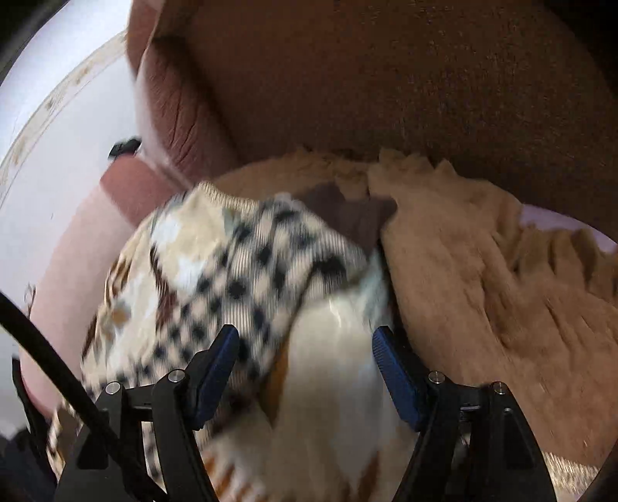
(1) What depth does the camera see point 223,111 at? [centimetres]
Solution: 34 centimetres.
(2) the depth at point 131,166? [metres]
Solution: 0.38 metres.
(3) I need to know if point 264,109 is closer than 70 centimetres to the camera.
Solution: Yep.
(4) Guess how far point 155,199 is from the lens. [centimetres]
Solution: 39 centimetres.
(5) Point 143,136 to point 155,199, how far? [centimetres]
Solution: 16 centimetres.
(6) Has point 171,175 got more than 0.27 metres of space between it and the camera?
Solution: Yep.
